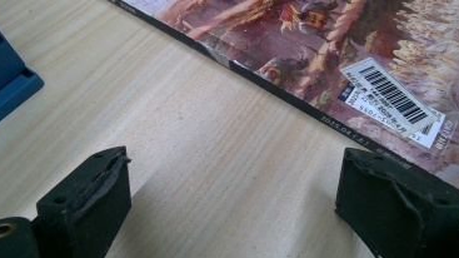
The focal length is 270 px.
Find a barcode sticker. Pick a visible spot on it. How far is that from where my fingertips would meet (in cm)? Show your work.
Where the fingertips would meet: pixel (234, 168), depth ≈ 11.4 cm
Barcode sticker: pixel (407, 114), depth ≈ 11.3 cm
Forward = object depth − fingertip depth = 11.3 − 11.4 = -0.1 cm
Right of the fingertips ≈ 7.3 cm
Down from the fingertips ≈ -2.3 cm
Total distance = √(forward² + right² + down²) = √((-0.1)² + 7.3² + (-2.3)²) = 7.7 cm
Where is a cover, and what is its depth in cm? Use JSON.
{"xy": [367, 60], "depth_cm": 12.7}
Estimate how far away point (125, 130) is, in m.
0.117
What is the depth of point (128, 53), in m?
0.139
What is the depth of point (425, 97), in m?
0.117
